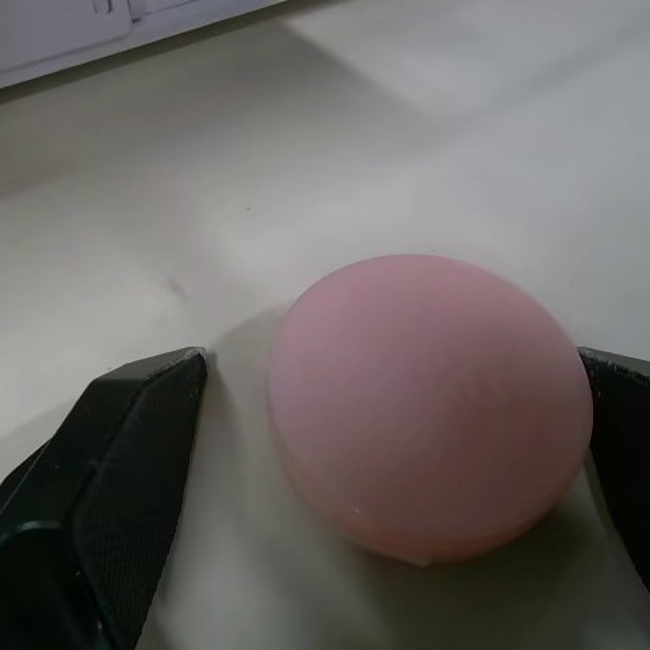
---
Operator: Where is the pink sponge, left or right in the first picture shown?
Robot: Right.
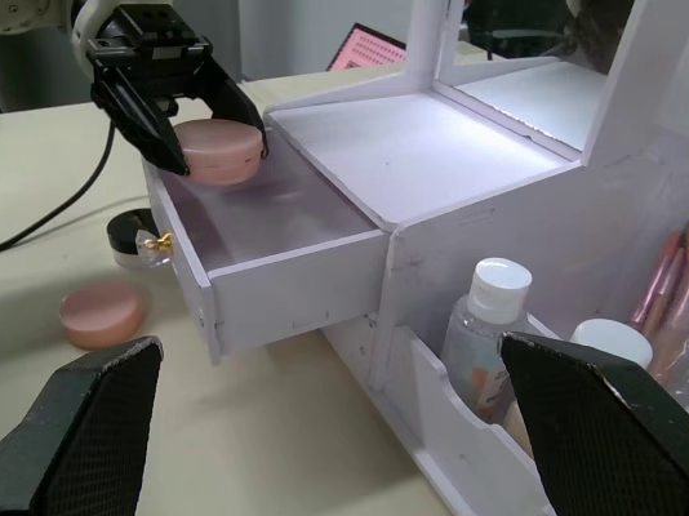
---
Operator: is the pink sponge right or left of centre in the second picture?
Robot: Left.
